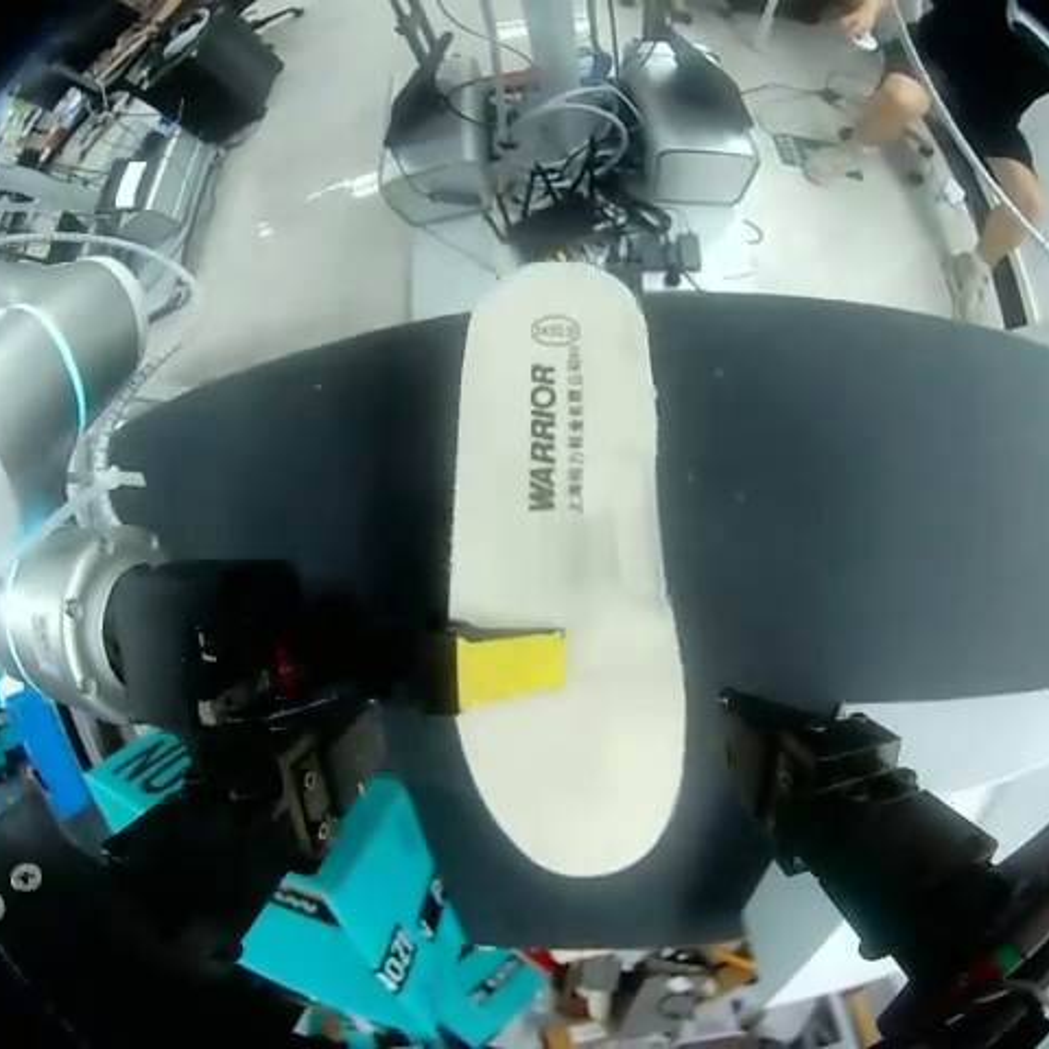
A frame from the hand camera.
A grasp on the insole requires a jaw opening of about 7.1 centimeters.
From the viewpoint of this photo, the insole is 15.4 centimeters away.
